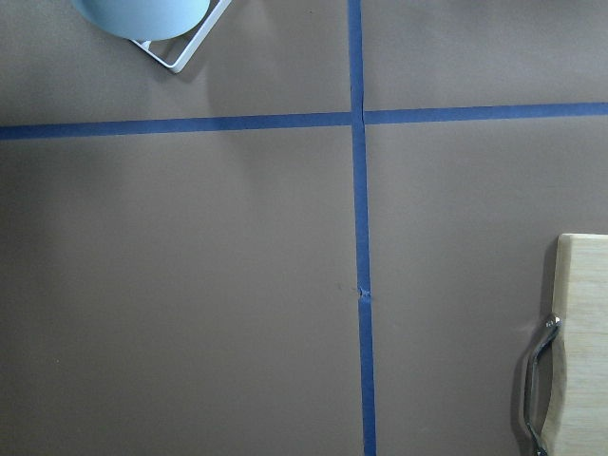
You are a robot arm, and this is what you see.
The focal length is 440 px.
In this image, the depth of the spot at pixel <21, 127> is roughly 0.328 m.
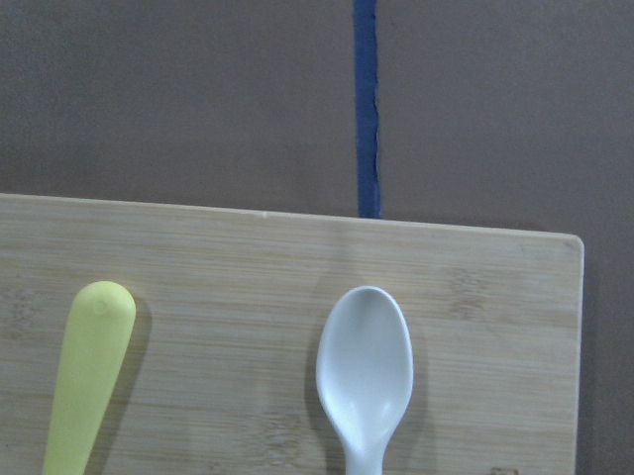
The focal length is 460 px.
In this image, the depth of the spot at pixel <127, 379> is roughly 0.167 m.
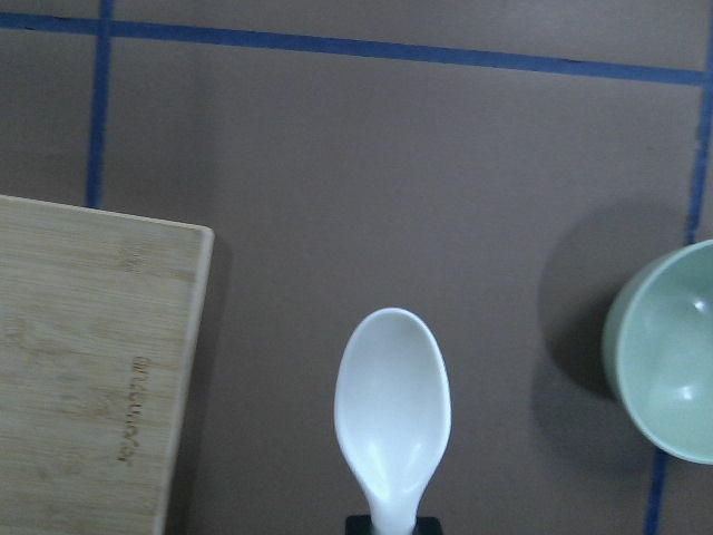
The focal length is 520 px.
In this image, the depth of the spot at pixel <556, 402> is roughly 0.353 m.
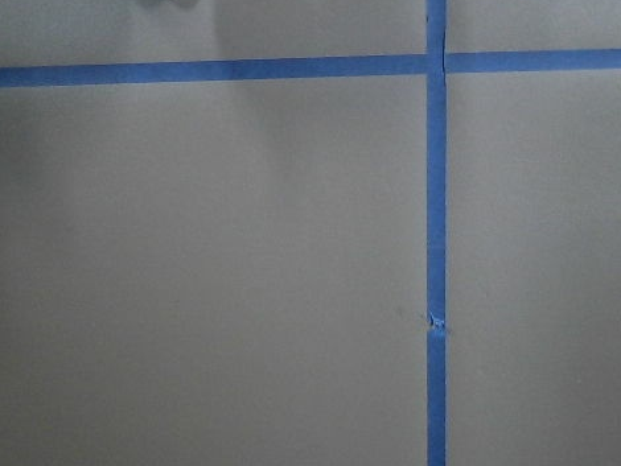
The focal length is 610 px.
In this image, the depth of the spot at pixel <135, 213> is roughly 0.319 m.
